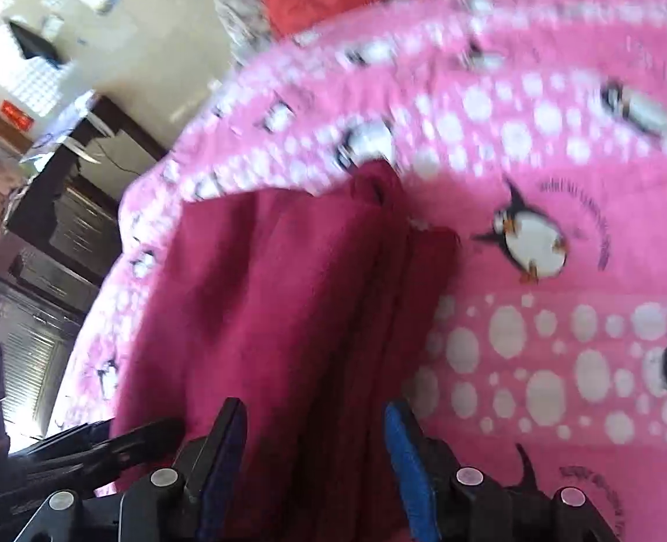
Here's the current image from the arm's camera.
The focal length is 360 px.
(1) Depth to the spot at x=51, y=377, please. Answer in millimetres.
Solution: 1698 millimetres
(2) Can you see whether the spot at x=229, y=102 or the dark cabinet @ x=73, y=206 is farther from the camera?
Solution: The dark cabinet @ x=73, y=206
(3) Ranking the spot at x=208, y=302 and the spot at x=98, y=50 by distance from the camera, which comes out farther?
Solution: The spot at x=98, y=50
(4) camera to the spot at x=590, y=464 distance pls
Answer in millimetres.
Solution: 104 millimetres
